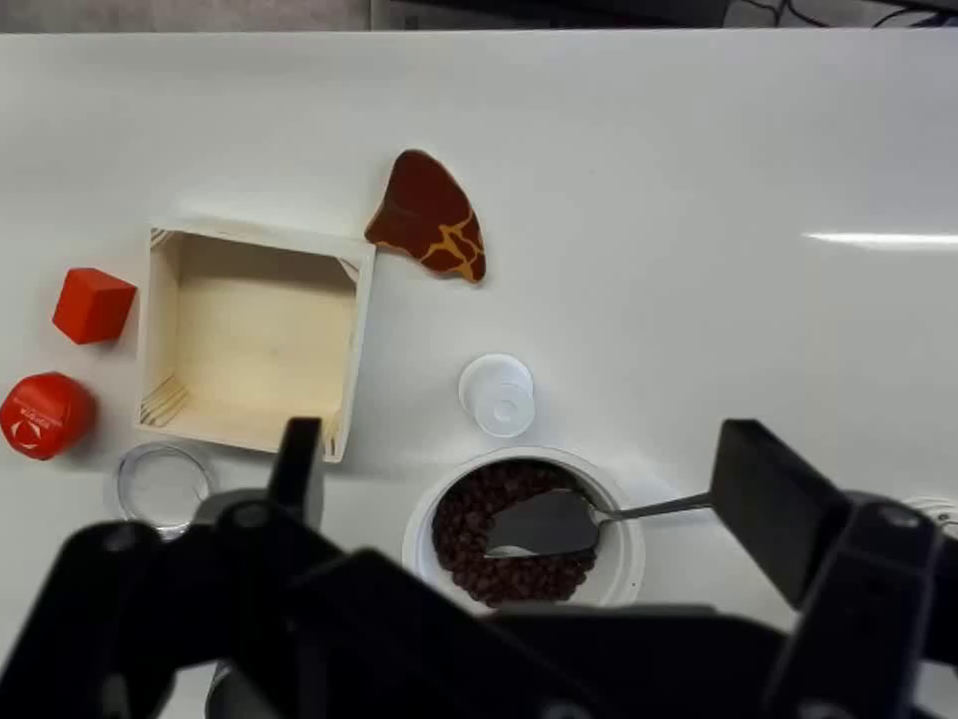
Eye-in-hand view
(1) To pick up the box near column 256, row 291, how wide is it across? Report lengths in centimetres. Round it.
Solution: I'd put it at 14 centimetres.
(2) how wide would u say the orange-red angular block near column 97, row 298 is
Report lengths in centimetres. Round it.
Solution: My estimate is 4 centimetres.
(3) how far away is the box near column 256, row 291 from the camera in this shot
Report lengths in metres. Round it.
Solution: Approximately 0.49 metres.
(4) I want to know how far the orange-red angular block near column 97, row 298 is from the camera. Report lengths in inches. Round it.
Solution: Roughly 18 inches.
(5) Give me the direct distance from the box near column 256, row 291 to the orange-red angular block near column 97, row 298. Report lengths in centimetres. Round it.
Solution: Estimated: 10 centimetres.
